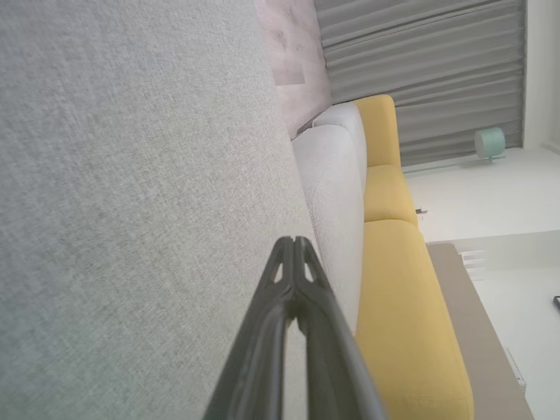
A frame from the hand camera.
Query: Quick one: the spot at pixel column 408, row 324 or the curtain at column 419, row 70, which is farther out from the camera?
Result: That's the curtain at column 419, row 70.
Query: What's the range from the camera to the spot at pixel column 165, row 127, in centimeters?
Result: Around 17.7 cm.
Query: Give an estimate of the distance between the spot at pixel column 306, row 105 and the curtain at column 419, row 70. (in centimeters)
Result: Around 186.7 cm, point to point.
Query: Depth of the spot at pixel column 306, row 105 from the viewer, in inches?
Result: 84.9 in or so.
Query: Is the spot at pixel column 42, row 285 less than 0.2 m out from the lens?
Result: Yes
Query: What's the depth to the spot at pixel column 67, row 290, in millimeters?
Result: The depth is 117 mm.
